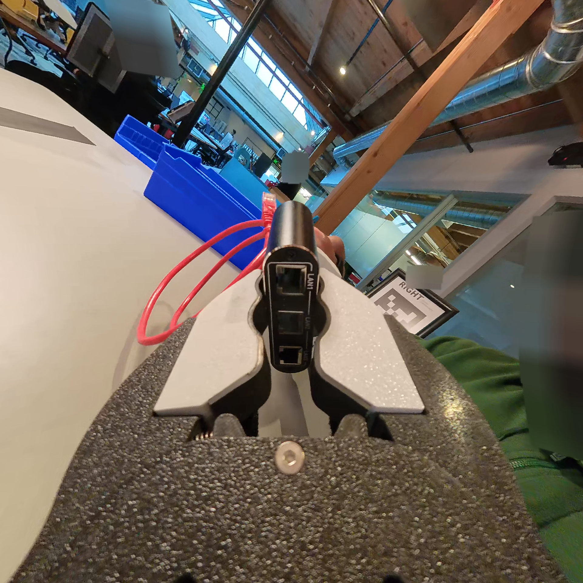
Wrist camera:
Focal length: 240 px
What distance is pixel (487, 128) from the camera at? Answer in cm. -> ~305.9 cm
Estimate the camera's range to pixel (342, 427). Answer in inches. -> ~2.3 in
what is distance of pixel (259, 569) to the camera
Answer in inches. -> ~1.5 in
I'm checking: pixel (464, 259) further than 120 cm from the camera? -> Yes
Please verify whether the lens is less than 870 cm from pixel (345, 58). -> Yes
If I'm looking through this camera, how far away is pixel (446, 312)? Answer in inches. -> ~28.4 in
